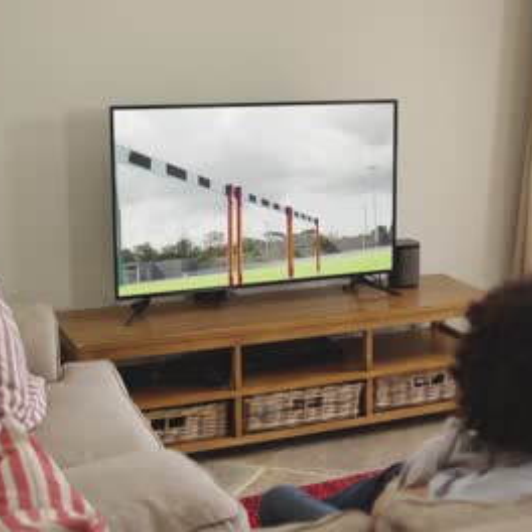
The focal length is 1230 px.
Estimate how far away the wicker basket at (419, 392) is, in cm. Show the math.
Edges: (374, 394), (455, 383)
Actual span ≈ 31.4 cm
Span in the image = √((455 − 374)² + (394 − 383)²) = 82 px
Depth = focal length × actual span / span in the image = 1230 × 31.4 / 82 = 471.0 cm
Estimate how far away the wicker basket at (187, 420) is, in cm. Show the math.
Edges: (150, 426), (229, 415)
Actual span ≈ 27.7 cm
Span in the image = √((229 − 150)² + (426 − 415)²) = 80 px
Depth = focal length × actual span / span in the image = 1230 × 27.7 / 80 = 425.9 cm
